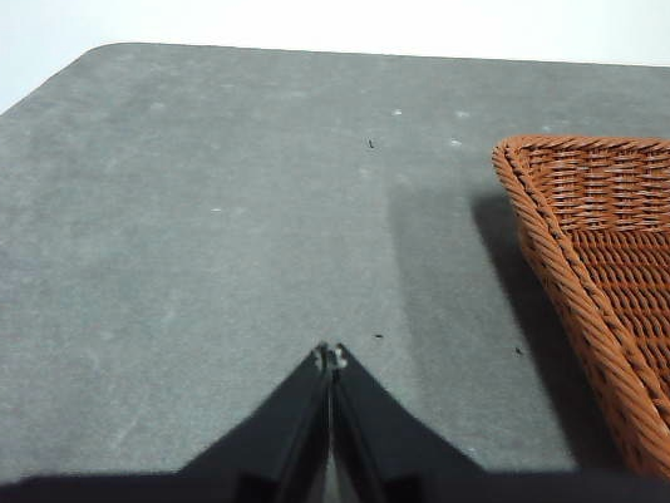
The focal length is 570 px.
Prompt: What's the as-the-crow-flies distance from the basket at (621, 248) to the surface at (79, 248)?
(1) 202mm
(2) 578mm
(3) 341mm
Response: 3

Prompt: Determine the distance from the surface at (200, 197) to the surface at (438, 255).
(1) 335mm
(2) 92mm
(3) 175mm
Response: 3

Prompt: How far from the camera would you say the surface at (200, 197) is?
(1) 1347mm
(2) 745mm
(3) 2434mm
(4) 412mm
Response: 4

